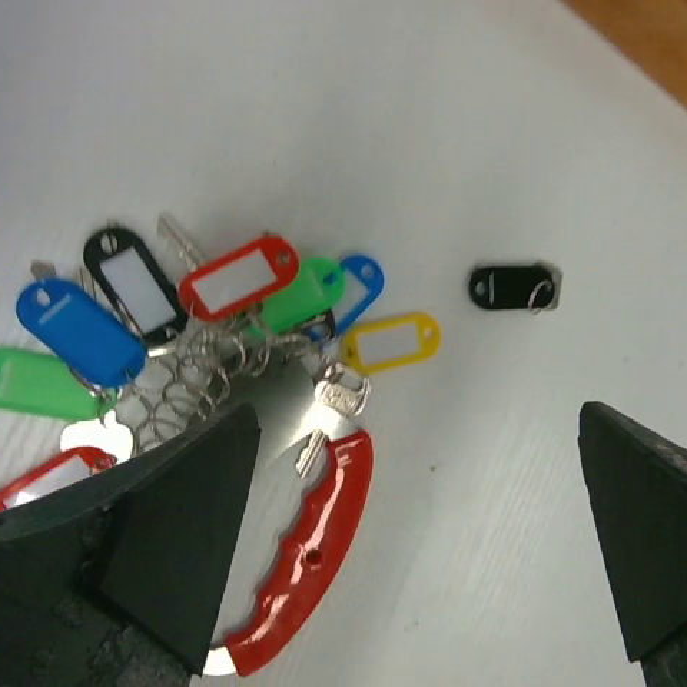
> Check this for me: is the blue tag at column 57, row 311 narrower than 4cm? Write 1 for yes and 0 for no.
1
> quick one: in the image, would the red grip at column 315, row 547 go down or up to get to the green tag at column 19, row 379?
up
> If the blue tag at column 57, row 311 were slid to the red grip, which way would it move in the image, down or up?
down
> If the robot picked up the blue tag at column 57, row 311, which horizontal direction would it need to carry it to reach the red grip?
right
